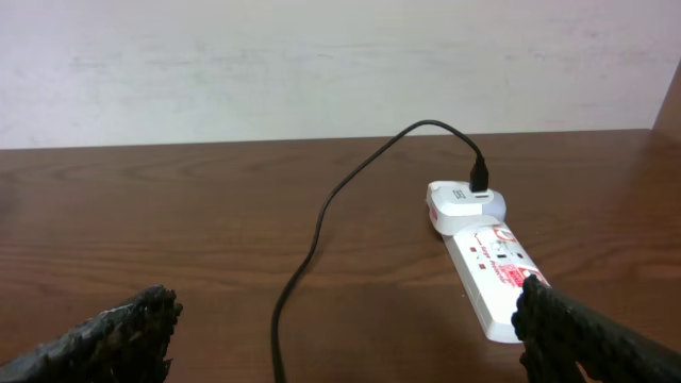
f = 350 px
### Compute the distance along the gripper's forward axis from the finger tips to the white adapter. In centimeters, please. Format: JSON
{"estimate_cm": 17.7}

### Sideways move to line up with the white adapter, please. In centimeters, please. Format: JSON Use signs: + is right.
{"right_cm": 13.8}

